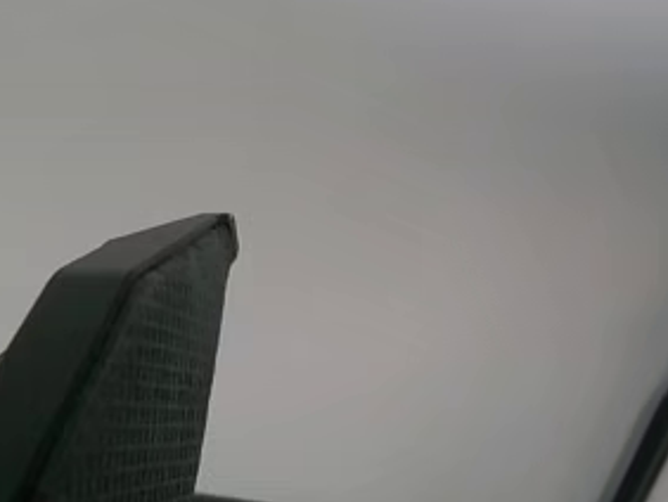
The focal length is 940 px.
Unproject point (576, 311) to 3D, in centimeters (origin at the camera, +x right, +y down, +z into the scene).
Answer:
(21.6, 5.4, 82.4)

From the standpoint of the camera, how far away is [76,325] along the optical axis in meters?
0.074

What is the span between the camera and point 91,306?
0.250 ft

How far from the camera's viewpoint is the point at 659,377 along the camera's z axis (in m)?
0.865

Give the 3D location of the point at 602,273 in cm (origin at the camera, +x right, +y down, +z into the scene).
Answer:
(23.8, 2.0, 81.3)

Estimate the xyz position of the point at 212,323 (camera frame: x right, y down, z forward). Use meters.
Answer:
(-0.013, 0.007, 0.102)

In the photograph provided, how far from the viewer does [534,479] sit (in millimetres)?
883

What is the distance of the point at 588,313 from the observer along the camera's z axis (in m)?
0.826

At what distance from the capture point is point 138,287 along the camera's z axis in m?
0.079

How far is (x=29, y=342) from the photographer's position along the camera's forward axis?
2.90 inches

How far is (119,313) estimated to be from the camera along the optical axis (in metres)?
0.075

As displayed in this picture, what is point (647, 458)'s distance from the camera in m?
0.880
